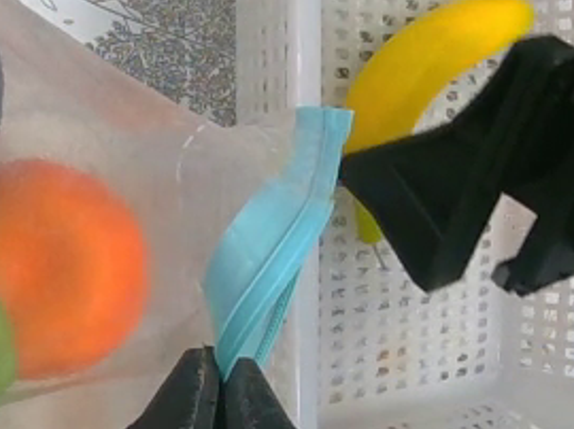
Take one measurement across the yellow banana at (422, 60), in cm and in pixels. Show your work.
Real size ~ 3.5 cm
Opposite edges: (399, 33), (444, 86)
Size in the image = sqrt((444 - 399)**2 + (86 - 33)**2) = 70 px
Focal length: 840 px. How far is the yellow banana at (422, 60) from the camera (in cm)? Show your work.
Depth = focal length * real size / size in the image = 840 * 3.5 / 70 = 42.0 cm
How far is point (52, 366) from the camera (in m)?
0.266
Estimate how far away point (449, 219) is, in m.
0.314
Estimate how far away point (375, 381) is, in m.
0.465
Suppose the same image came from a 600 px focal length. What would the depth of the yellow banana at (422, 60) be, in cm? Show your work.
Depth = focal length * real size / size in the image = 600 * 3.5 / 70 = 30.0 cm
